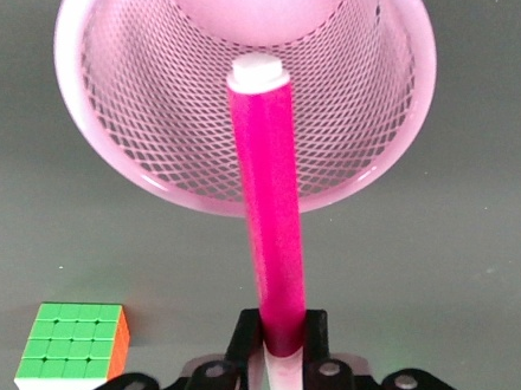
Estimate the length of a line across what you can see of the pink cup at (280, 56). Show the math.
Real size ≈ 8.4 cm
Opposite edges: (55, 56), (436, 56)
Size in pixels = 436 − 55 = 381 px
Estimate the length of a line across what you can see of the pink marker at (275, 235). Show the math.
Real size ≈ 1.4 cm
Opposite edges: (250, 238), (301, 232)
Size in pixels = √((301 − 250)² + (238 − 232)²) = 51 px
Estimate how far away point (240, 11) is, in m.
0.188
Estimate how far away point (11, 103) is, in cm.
22.0
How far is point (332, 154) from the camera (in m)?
0.148
